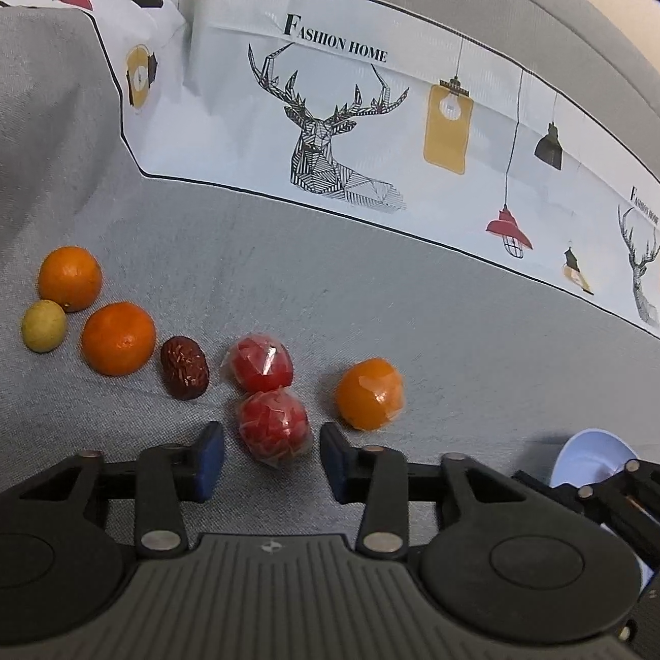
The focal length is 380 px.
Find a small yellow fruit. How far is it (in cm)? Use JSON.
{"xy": [41, 328], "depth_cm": 16.9}
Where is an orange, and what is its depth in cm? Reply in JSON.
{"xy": [120, 333], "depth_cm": 17.1}
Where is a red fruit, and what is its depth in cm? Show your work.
Pixel: (261, 363)
Edge pixels: (231, 369), (289, 355)
Size in pixels = sqrt((289 - 231)^2 + (369 - 355)^2) = 60 px
Real size ≈ 3.0 cm
Distance = focal length * real size / size in pixels = 380 * 3.0 / 60 = 19.0 cm
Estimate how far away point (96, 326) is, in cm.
17.0
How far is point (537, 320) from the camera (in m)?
0.312
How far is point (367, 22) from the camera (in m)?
0.316
